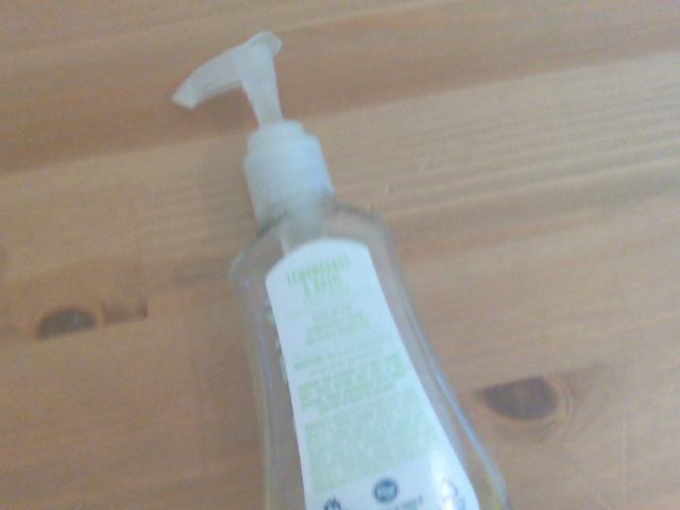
Prompt: how far between the nozzle at <228, 74> and the surface at <19, 194>
I need it in centimeters. Use a full sentence.
Response: The actual distance between the nozzle at <228, 74> and the surface at <19, 194> is close to 8.6 cm.

Prompt: how far between the bottle at <351, 404> and the surface at <123, 67>
I need it in centimeters. Use a full sentence.
Response: The actual distance between the bottle at <351, 404> and the surface at <123, 67> is close to 15.3 cm.

Prompt: how far between the surface at <159, 232> and the surface at <631, 172>
I need it in centimeters. Use a full sentence.
Response: The actual distance between the surface at <159, 232> and the surface at <631, 172> is close to 17.7 cm.

Prompt: how far between the surface at <344, 163> and the surface at <193, 155>
I need it in centimeters. Use a full sentence.
Response: The actual distance between the surface at <344, 163> and the surface at <193, 155> is close to 5.5 cm.

Prompt: Please identify which of the nozzle at <228, 74> and the bottle at <351, 404> is nearest the camera. Use a full sentence.
Response: Of the bottle at <351, 404> and the nozzle at <228, 74>, the one nearer the lens is the bottle.

Prompt: Distance of the surface at <19, 194> from the lens? I need it in centimeters. Use a full sentence.
Response: From the lens, the surface at <19, 194> is about 22.9 cm away.

Prompt: Please tell me the depth of the surface at <123, 67> as seen from the camera. I need it in centimeters. Use a full sentence.
Response: The estimated depth of the surface at <123, 67> from the camera is 24.2 cm.

